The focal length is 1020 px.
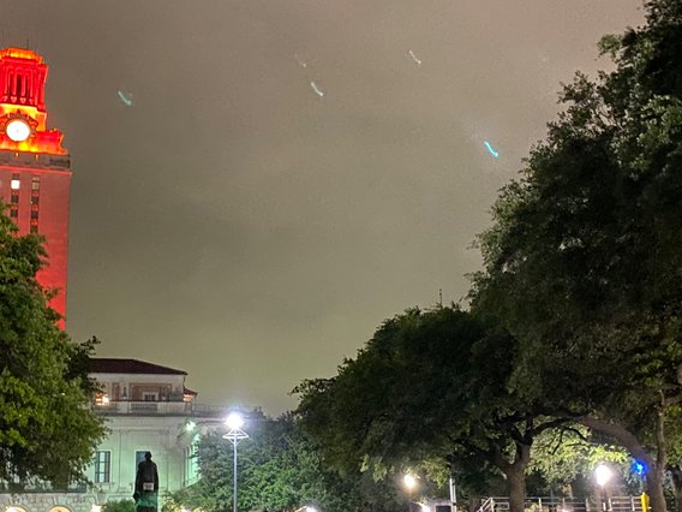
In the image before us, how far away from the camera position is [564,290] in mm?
21641

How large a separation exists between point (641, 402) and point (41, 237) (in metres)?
19.9

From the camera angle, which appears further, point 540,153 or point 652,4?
point 540,153

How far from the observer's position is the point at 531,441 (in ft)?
143

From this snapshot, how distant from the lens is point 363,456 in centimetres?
4819

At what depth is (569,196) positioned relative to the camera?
848 inches

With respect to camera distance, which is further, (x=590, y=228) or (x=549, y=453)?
(x=549, y=453)

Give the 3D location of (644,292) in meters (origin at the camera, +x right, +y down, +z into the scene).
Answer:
(5.98, 0.73, 20.09)

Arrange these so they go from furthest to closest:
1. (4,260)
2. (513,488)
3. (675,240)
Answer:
(513,488)
(4,260)
(675,240)

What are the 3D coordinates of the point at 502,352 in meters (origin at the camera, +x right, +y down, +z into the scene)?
(6.36, 3.81, 40.04)

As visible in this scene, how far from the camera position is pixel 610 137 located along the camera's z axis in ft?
69.7

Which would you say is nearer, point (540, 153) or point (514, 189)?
point (540, 153)

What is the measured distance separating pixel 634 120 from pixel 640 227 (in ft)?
7.11

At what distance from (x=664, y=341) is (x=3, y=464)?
2191cm

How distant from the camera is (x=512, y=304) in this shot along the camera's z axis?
24109 millimetres

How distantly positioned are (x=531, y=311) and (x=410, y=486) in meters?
43.7

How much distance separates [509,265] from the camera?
25040 millimetres

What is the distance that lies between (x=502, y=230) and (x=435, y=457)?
18241 mm

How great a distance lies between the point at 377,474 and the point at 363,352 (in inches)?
275

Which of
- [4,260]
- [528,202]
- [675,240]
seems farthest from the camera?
[4,260]

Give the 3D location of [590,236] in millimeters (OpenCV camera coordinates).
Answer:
(5106, -399, 20900)

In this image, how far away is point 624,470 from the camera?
77.5 metres

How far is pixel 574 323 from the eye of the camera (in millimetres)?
22038
